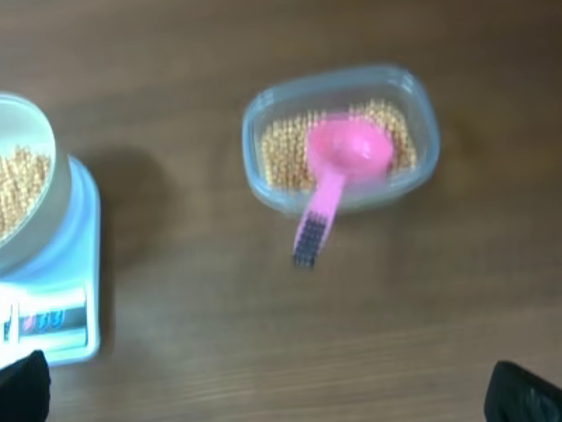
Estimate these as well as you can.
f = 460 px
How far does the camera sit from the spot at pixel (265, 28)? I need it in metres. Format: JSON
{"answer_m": 0.545}

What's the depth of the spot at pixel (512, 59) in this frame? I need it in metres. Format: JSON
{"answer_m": 0.484}

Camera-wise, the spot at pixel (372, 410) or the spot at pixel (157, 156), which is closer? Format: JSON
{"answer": "spot at pixel (372, 410)"}

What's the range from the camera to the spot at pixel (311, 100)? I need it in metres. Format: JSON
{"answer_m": 0.419}

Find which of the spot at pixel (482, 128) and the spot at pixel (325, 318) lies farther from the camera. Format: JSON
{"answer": "spot at pixel (482, 128)"}

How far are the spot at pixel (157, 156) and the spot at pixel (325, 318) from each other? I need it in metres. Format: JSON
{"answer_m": 0.247}

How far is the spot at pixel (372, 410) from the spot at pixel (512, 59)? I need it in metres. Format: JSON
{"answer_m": 0.382}

